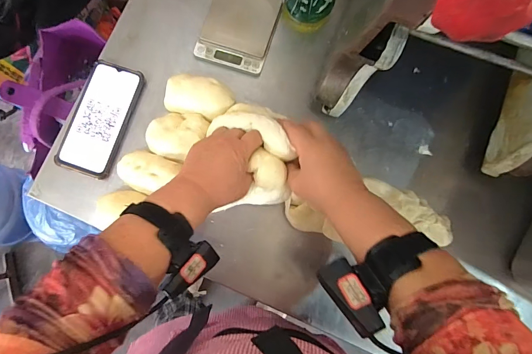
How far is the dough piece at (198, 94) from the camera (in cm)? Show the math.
Edge pixels: (165, 88), (234, 103)
Physical size parallel to the image plane ≈ 10.1 cm
Size in pixels = √((234 - 165)² + (103 - 88)²) = 71 px
Focal length ≈ 340 px
Distance = focal length × physical size / size in pixels = 340 × 10.1 / 71 = 48.4 cm
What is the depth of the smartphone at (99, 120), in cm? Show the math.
Edge pixels: (121, 67), (80, 172)
Physical size parallel to the image plane ≈ 16.4 cm
Size in pixels = √((121 - 80)² + (172 - 67)²) = 113 px
Distance = focal length × physical size / size in pixels = 340 × 16.4 / 113 = 49.3 cm
